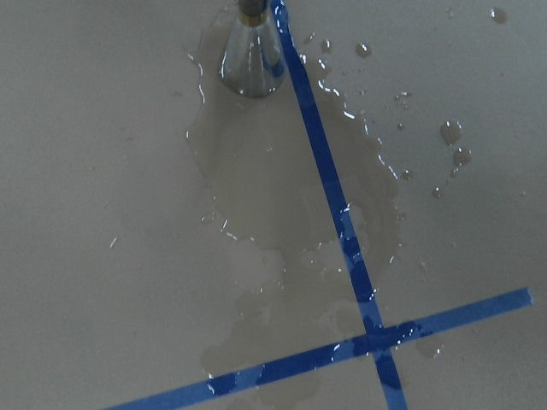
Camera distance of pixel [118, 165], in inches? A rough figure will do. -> 9 inches.
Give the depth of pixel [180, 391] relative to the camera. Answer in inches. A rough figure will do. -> 8 inches.
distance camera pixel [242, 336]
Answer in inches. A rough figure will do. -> 8 inches.
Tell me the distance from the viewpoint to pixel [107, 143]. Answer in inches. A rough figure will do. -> 9 inches.
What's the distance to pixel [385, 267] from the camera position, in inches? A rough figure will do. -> 9 inches.
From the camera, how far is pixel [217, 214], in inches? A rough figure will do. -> 9 inches.
